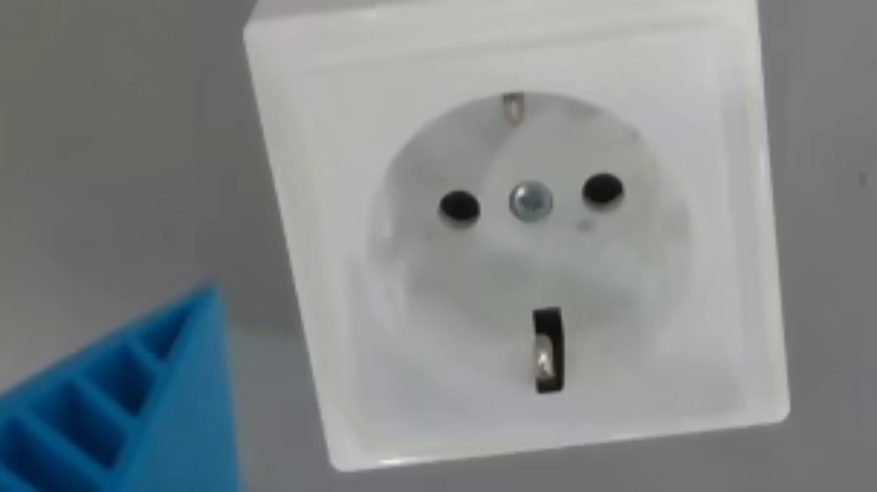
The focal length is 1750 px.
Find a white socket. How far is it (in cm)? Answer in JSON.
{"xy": [513, 117], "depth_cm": 21.8}
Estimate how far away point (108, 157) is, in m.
0.260
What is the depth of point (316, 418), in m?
0.277
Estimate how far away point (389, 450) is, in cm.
22.6
